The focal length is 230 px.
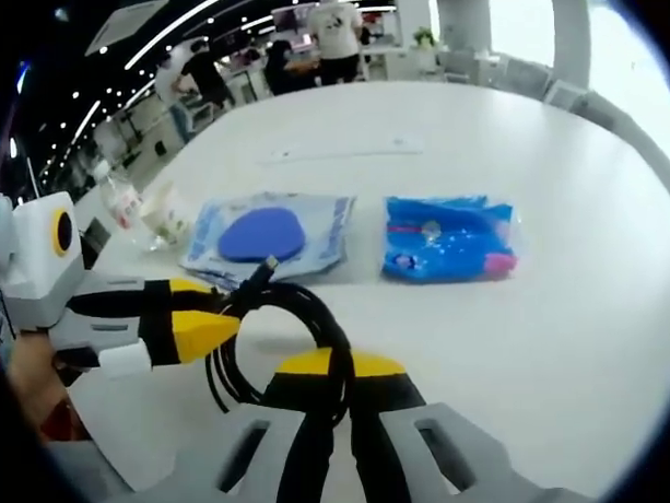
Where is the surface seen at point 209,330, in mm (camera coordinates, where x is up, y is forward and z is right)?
(-46, 115, -73)

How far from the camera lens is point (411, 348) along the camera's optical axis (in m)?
0.160

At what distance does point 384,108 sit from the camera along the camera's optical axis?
46.9 centimetres

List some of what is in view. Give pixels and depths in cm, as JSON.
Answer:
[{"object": "white table", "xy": [445, 133], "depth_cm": 35.1}]

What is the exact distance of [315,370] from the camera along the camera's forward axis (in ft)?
0.274

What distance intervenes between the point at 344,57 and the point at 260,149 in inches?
86.19

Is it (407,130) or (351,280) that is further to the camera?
(407,130)

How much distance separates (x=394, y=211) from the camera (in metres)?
0.193

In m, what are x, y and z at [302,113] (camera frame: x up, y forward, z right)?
(0.371, 0.540, -0.090)

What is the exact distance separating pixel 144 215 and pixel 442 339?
0.360m

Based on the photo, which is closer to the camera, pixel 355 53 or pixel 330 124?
pixel 330 124

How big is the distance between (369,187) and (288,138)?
0.261 metres

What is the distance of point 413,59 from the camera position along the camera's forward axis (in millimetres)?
1887

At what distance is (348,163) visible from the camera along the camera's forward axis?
1.080 ft

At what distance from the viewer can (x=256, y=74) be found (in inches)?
100.59

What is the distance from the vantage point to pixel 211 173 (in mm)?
421

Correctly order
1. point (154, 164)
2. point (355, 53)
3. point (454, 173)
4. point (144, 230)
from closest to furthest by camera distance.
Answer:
point (454, 173), point (144, 230), point (355, 53), point (154, 164)

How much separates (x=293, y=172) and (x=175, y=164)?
19.68 inches
